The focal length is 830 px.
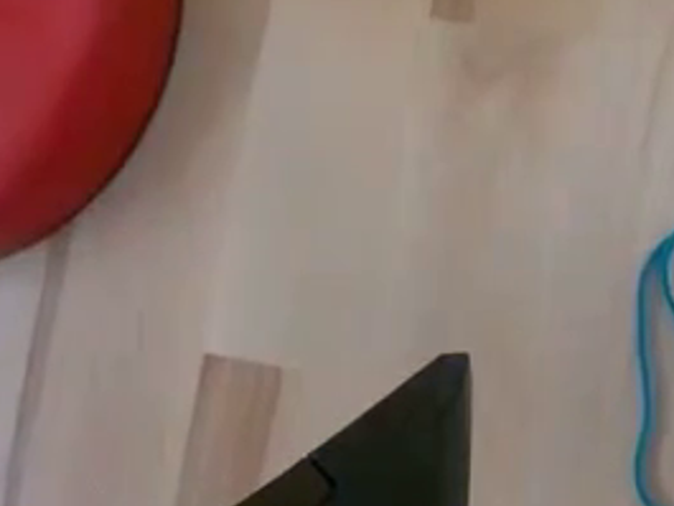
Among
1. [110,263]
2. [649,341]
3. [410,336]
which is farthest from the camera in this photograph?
[110,263]

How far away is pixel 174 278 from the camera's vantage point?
233mm

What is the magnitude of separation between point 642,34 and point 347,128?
80mm

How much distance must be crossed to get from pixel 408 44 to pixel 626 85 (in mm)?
58

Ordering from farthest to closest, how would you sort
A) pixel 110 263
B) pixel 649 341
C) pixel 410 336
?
pixel 110 263
pixel 410 336
pixel 649 341

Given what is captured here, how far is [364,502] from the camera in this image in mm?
67

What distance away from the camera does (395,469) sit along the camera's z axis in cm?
7.3

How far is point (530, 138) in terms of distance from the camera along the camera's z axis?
203 millimetres

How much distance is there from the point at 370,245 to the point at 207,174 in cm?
4.9

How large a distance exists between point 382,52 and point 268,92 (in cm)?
3.3

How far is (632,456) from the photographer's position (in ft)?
0.624

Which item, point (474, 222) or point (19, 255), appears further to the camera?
point (19, 255)

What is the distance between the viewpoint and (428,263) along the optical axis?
21.0 centimetres

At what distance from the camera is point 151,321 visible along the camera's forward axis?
234 millimetres

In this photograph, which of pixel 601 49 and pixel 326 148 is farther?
pixel 326 148

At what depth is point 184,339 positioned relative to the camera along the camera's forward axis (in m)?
0.231

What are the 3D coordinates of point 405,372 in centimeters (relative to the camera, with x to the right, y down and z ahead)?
(1.8, 3.0, 21.0)

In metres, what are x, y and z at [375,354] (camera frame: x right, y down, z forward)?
(0.010, 0.026, 0.213)

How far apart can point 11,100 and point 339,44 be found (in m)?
0.079

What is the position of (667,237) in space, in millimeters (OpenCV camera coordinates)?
(80, -4, 191)

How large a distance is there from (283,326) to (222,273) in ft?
0.072

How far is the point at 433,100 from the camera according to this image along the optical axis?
212 mm

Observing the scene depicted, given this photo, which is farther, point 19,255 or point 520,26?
point 19,255
